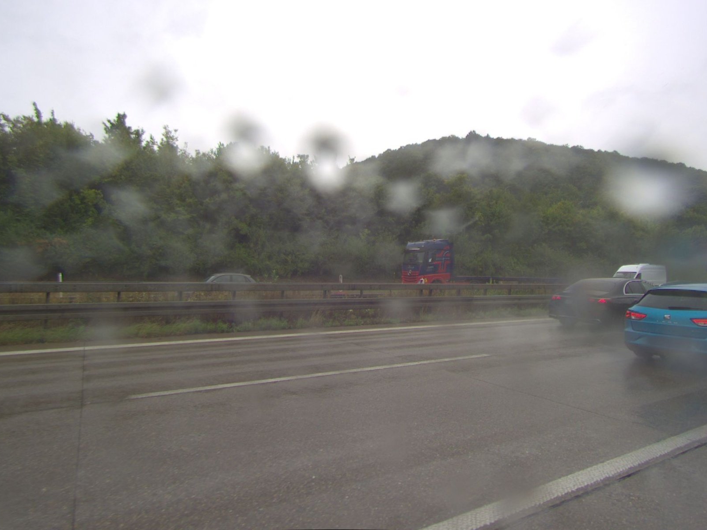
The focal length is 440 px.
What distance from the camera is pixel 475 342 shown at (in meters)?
8.74

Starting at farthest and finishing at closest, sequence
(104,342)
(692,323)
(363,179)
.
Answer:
(363,179)
(104,342)
(692,323)

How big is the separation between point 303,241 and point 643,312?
3467cm

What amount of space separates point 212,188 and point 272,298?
28864 mm

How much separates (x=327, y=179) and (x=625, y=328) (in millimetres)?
39038

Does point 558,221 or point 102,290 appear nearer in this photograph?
point 102,290

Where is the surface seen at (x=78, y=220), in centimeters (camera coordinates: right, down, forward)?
(-2108, -331, 3270)

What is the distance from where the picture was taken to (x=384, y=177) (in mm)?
48436

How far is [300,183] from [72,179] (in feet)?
64.7

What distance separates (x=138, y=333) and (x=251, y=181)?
117 feet

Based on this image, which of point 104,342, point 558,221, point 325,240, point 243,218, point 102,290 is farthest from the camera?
point 558,221

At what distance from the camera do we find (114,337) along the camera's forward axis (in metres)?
8.88

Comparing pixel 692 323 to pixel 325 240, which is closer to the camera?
pixel 692 323

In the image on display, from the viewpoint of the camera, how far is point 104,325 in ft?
29.5

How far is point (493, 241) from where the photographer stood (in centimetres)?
5601

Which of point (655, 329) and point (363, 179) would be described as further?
point (363, 179)

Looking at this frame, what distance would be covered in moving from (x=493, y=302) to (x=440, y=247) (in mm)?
13679

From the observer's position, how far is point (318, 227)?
1742 inches

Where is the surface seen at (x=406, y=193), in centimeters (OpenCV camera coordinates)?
(572, -746, 4753)

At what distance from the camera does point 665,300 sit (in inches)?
252

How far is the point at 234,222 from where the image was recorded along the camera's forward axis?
3835 cm

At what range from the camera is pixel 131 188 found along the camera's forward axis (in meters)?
33.4

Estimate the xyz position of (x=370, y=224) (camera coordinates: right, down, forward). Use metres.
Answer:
(1.75, -4.20, 47.39)
